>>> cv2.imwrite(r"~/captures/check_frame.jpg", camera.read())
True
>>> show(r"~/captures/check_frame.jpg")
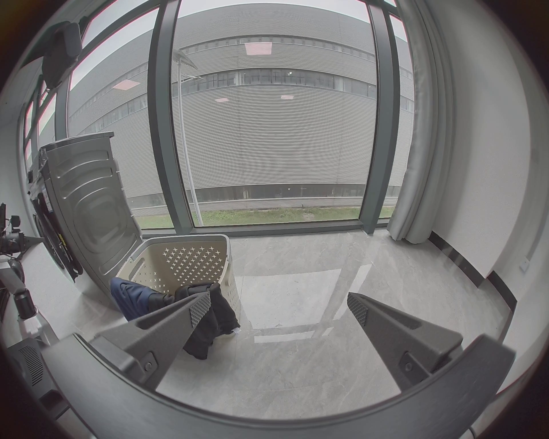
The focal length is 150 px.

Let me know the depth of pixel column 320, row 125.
86.8cm
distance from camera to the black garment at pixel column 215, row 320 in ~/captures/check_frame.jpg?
31.9cm
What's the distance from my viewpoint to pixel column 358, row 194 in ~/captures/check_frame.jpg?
113.5cm
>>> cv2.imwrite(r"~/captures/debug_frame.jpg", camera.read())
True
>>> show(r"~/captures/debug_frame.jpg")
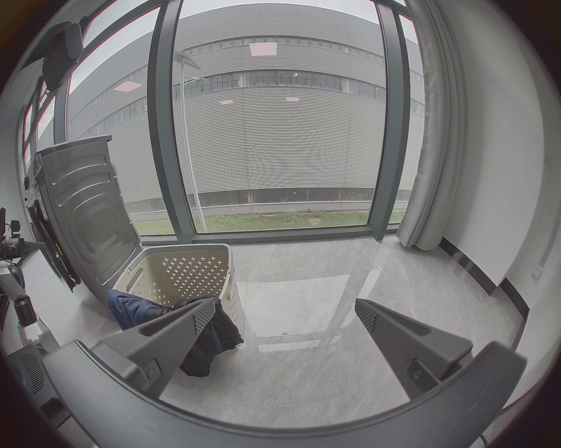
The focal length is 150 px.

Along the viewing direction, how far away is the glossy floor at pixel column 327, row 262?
91.9cm
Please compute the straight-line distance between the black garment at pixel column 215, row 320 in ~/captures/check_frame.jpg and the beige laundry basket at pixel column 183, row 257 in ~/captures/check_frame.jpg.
34.0cm
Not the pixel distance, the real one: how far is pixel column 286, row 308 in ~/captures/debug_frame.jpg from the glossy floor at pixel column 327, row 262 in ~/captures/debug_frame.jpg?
40.5cm
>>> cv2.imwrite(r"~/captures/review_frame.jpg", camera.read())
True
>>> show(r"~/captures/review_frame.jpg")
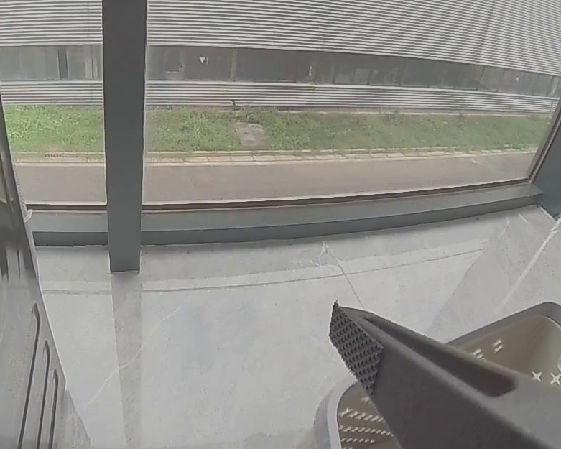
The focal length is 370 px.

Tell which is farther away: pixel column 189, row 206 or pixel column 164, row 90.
pixel column 189, row 206
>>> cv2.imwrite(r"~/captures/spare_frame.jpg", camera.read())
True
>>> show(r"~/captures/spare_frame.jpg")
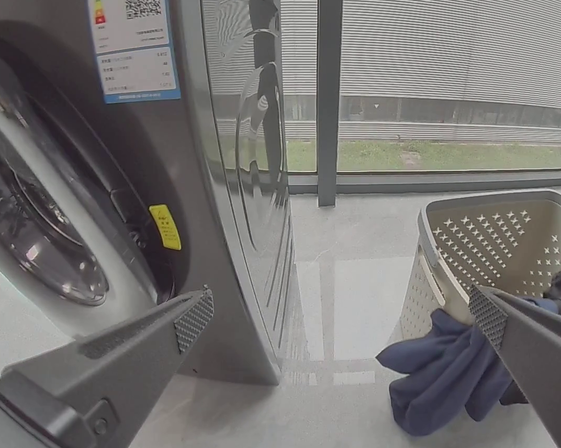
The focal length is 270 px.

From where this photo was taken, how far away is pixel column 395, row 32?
70.6cm
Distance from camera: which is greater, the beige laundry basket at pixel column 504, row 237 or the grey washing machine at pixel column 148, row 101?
the beige laundry basket
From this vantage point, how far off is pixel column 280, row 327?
58.1cm
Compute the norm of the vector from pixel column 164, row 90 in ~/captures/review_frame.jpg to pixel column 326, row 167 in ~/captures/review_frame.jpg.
47.6cm
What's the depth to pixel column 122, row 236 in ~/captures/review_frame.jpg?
70.7cm
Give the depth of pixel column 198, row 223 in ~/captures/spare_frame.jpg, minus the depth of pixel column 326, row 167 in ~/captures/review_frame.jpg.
-74.5cm
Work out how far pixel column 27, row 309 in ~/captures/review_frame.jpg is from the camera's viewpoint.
33.8cm
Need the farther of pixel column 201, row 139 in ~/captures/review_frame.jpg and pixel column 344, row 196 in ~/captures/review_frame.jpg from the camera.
pixel column 344, row 196 in ~/captures/review_frame.jpg
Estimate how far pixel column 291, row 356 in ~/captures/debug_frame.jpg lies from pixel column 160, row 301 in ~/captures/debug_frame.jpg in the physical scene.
56.9cm
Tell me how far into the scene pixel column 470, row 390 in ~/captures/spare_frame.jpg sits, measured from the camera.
32.2cm
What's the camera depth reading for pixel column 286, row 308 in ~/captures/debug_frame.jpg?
64.9cm
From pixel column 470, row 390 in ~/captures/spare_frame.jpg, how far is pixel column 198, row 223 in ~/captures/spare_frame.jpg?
42.9cm
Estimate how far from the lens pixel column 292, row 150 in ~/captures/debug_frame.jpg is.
91.1cm
